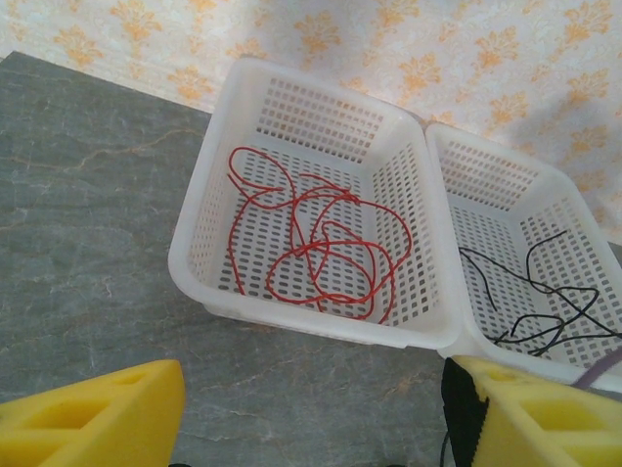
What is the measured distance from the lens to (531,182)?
2.005 ft

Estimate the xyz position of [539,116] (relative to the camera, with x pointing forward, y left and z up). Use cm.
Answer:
(54.7, -32.5, 16.6)

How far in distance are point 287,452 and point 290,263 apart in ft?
0.629

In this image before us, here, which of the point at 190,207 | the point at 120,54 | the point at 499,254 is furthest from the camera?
the point at 499,254

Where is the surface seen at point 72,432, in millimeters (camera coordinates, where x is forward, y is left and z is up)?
(61, 38, -32)

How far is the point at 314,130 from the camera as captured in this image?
1.802ft

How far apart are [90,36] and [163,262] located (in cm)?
31.9

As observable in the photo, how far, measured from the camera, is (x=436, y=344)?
32.8 cm

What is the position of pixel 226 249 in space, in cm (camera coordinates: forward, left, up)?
(42.5, 9.4, -1.7)

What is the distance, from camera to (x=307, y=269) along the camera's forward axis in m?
0.448

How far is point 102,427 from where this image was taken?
0.203ft

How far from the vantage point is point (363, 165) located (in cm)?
58.1

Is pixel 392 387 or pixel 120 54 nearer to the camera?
pixel 392 387

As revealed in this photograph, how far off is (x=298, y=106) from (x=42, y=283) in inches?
14.34

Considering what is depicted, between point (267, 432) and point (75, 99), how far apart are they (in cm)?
46.0

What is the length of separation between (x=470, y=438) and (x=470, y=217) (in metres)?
0.588

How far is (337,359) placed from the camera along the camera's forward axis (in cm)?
40.3

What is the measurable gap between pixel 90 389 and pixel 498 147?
619 millimetres

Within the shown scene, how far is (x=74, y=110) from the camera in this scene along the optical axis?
0.474 m

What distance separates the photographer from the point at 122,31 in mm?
476

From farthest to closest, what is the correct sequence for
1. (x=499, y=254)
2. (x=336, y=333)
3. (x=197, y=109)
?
(x=499, y=254), (x=197, y=109), (x=336, y=333)

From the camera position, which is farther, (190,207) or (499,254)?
(499,254)

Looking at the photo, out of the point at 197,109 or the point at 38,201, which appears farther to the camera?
the point at 197,109
